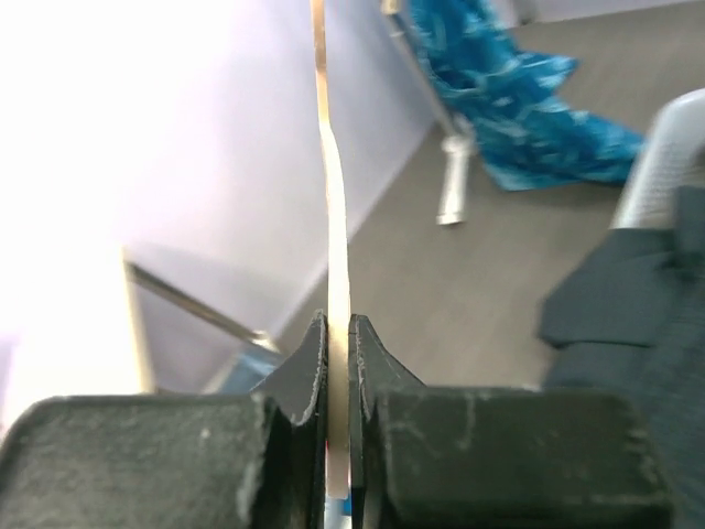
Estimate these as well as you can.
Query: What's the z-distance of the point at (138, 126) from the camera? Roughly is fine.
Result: 61 cm, roughly.
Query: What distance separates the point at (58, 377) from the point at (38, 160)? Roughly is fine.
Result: Best guess: 30 cm.
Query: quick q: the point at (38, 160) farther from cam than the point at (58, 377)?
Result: yes
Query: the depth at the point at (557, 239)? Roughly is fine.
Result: 58 cm.
